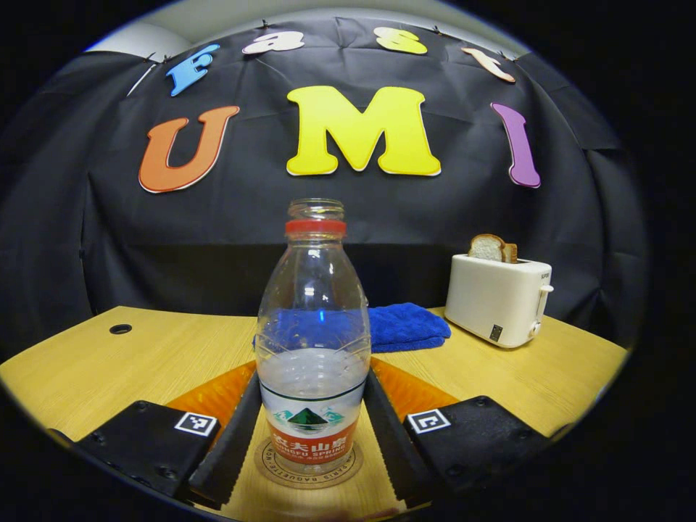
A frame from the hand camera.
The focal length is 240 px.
Input: What's the 3D distance the surface at (x=500, y=255) to the surface at (x=200, y=199) (centimeters)? No need to be exact. Answer in JSON.
Output: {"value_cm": 62}
Input: Of the surface at (x=461, y=170) and the surface at (x=500, y=255), which one is farther from the camera? Answer in JSON.
Output: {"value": "surface at (x=461, y=170)"}
Input: What's the straight distance from the surface at (x=347, y=433) over to the surface at (x=383, y=109) (centimeters)? No need to be exact. Answer in JSON.
Output: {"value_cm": 63}
Input: For this image, is the camera closer to the surface at (x=383, y=109) or not, when compared with the surface at (x=347, y=433)? Answer in JSON.
Output: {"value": false}
Input: The surface at (x=200, y=199) — depth (centimeters)? No need to be exact. Answer in JSON.
Output: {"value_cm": 41}
Input: Along the viewing direction, how far away is the surface at (x=465, y=327) (centimeters)? No need to be exact. Answer in JSON.
Output: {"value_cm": 39}
Input: what depth is the surface at (x=247, y=308) at
Use centimeters. No need to be exact. Answer in JSON.
Output: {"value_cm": 46}
